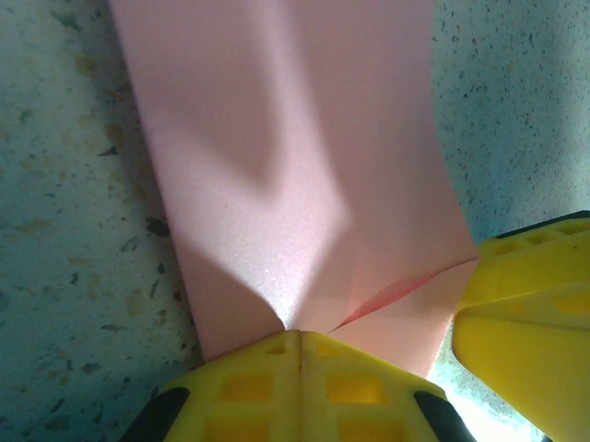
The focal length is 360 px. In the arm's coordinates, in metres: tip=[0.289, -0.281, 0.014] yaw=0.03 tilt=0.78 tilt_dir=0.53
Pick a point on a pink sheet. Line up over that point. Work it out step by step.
Pink sheet: pixel (288, 119)
Spot straight below the gripper: (298, 351)
Offset right in the image ~ -0.003 m
Offset up in the image ~ 0.058 m
Image right, in the arm's axes = (cos(yaw), sin(yaw)) = (cos(0.03), sin(0.03)) = (1.000, 0.030)
Image up, in the arm's axes = (-sin(yaw), cos(yaw)) = (-0.030, 1.000)
Move = offset right * image right + offset up * image up = -0.003 * (1.000, 0.030) + 0.058 * (-0.030, 1.000) = (-0.005, 0.058) m
New position = tip + move = (0.289, -0.281) + (-0.005, 0.058) = (0.284, -0.223) m
Distance to move = sqrt((-0.005)**2 + 0.058**2) = 0.058 m
Lined up before moving (within 0.02 m)? 0.058 >= 0.02, so no
